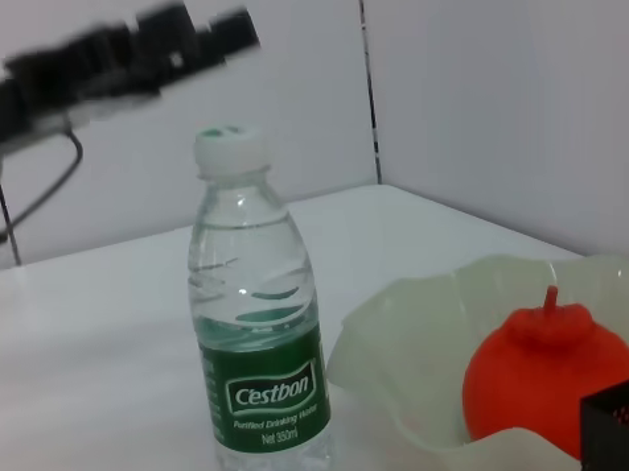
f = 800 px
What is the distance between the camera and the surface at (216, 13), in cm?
Approx. 83.3 centimetres
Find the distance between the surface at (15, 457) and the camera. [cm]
Approx. 46.5 centimetres
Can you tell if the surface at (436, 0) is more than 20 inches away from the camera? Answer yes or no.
Yes
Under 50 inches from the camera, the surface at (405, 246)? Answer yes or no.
Yes
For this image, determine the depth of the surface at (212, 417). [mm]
Approx. 393 millimetres
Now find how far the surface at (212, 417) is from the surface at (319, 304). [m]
Approx. 0.239 metres
